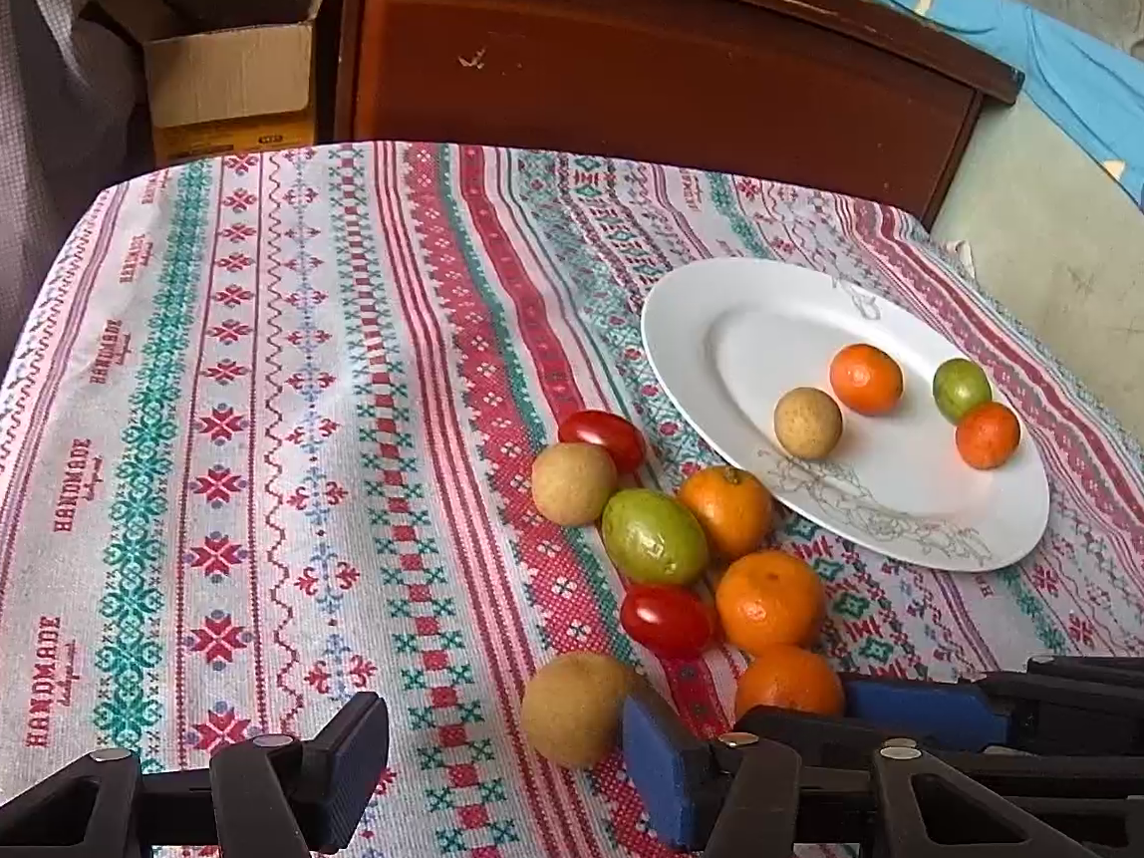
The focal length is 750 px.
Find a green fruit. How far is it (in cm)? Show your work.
Position in the image: (654, 536)
Endpoints: (600, 534), (707, 540)
Size in pixels = sqrt((707 - 600)**2 + (540 - 534)**2) = 107 px
Real size ~ 3.1 cm
Depth = focal length * real size / size in pixels = 750 * 3.1 / 107 = 21.7 cm
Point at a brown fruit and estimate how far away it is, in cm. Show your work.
Position in the image: (574, 706)
Endpoints: (552, 764), (597, 653)
Size in pixels = sqrt((597 - 552)**2 + (764 - 653)**2) = 120 px
Real size ~ 2.8 cm
Depth = focal length * real size / size in pixels = 750 * 2.8 / 120 = 17.5 cm
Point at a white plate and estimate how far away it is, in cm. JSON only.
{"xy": [689, 320], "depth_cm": 31.1}
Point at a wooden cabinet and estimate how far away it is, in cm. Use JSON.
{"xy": [659, 71], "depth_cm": 37.9}
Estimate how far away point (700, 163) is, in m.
0.433
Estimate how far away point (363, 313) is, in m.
0.294
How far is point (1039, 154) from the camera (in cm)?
38.4
